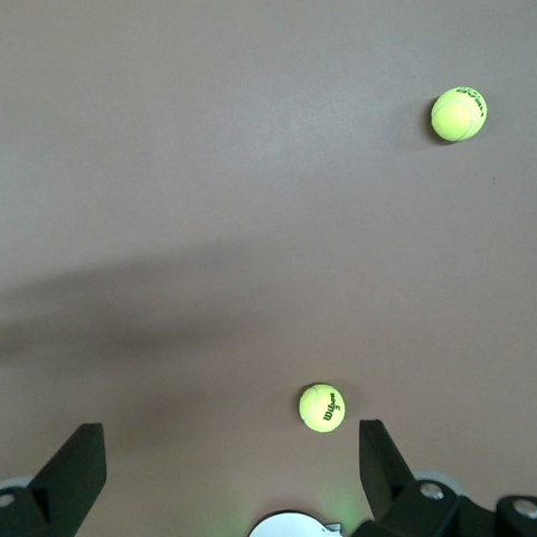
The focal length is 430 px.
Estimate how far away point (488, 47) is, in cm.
57.9
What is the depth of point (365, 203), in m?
0.623
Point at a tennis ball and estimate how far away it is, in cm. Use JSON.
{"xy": [458, 114], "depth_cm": 54.7}
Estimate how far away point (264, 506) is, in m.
0.730
